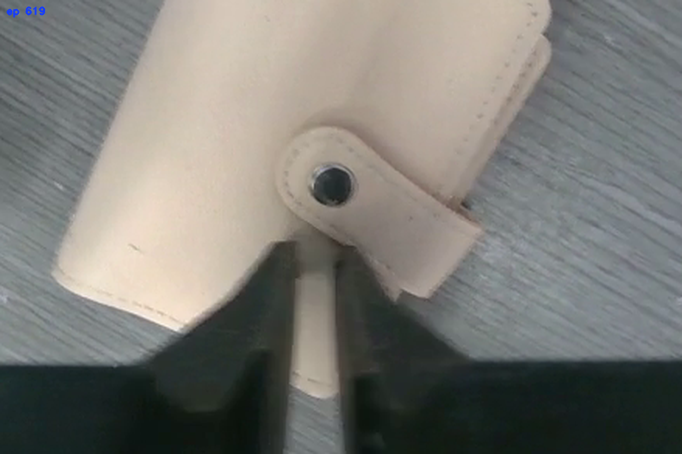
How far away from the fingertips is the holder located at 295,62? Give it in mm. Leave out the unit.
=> 43
